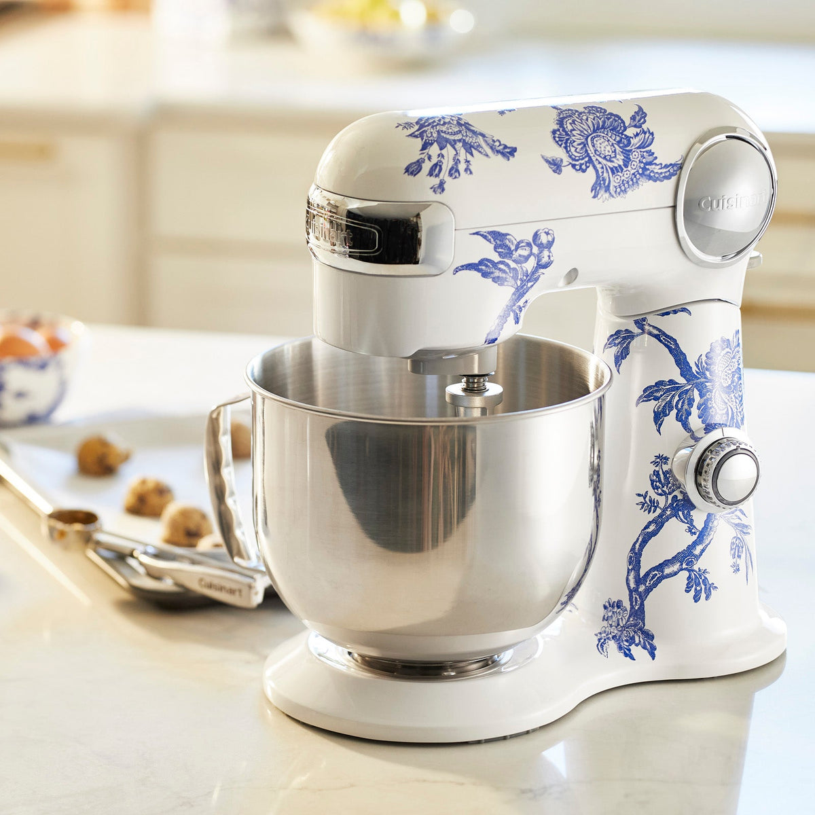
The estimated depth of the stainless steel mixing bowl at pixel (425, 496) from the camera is 106.9 centimeters.
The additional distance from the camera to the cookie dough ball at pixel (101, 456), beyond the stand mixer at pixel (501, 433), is 47.9 centimeters.
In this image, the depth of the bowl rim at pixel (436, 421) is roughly 105.3 centimeters.
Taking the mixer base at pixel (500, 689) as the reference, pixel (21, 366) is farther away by 50.6 centimeters.
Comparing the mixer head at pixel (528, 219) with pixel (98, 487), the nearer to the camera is the mixer head at pixel (528, 219).
